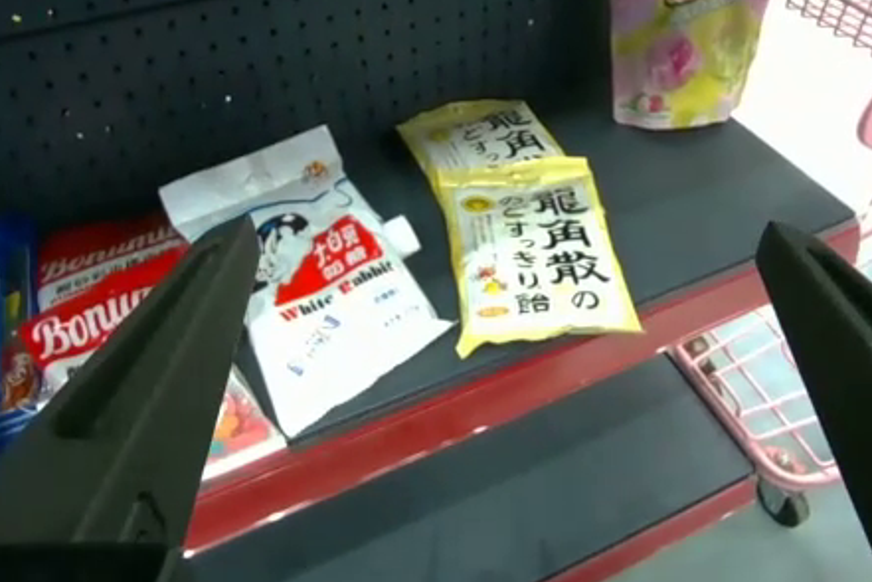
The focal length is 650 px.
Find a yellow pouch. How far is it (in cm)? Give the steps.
Location: (540, 286)
Endpoints: (453, 264), (609, 241)
Size in the image = √((609 - 453)² + (264 - 241)²) = 158 px
Real size ≈ 12.2 cm
Distance = focal length · real size / size in the image = 650 · 12.2 / 158 = 50.2 cm
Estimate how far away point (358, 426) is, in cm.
42.7
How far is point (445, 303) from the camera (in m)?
0.483
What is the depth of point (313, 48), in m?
0.546
